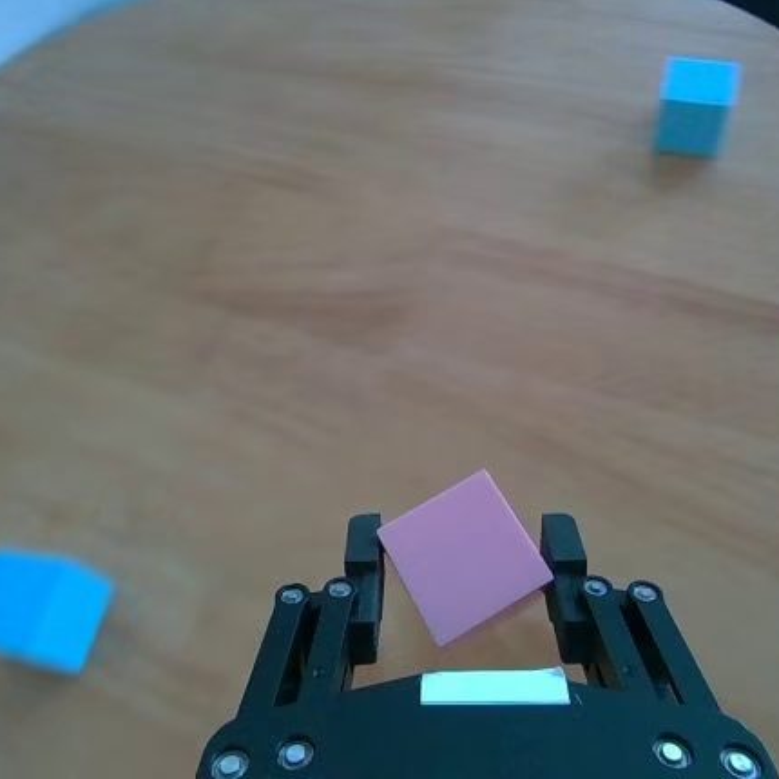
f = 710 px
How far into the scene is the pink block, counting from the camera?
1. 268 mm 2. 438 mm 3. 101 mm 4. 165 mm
4. 165 mm
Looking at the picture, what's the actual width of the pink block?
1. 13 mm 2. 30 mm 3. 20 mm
2. 30 mm
